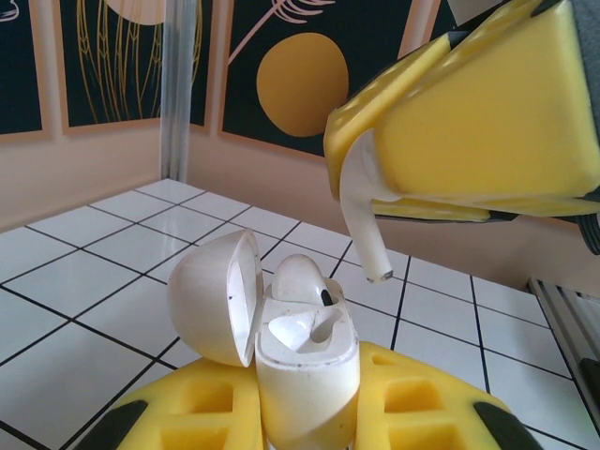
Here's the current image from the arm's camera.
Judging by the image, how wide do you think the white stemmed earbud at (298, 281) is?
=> 1.2 centimetres
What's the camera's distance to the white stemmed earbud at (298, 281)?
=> 8.6 centimetres
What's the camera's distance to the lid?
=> 6.4 centimetres
